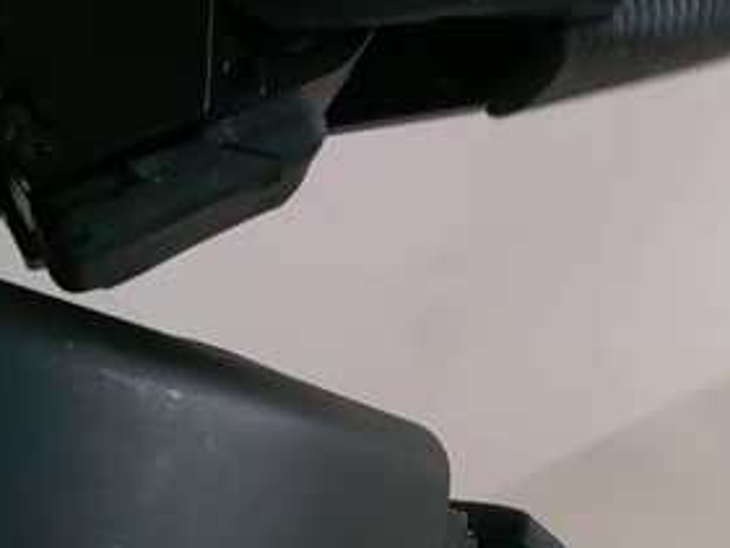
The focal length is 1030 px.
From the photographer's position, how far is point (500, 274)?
0.524 meters

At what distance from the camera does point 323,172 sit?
1.320ft

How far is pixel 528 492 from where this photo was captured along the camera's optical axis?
0.754 meters

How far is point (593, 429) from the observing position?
0.754 m

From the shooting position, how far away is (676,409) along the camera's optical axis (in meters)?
0.788

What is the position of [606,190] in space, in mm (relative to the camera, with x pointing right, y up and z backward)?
(121, 42, -509)

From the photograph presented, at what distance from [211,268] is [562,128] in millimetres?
166

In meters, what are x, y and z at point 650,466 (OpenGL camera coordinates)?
(0.209, -0.139, -0.759)

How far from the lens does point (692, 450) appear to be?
767 millimetres

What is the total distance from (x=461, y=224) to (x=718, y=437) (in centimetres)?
39.9

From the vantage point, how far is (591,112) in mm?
451

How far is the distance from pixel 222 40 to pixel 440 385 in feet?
1.679

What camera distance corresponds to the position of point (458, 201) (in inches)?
18.04

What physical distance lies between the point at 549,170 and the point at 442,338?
0.121 meters

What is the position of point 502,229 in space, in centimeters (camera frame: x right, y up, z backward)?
(6.6, 2.2, -49.2)

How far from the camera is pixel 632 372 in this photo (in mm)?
701
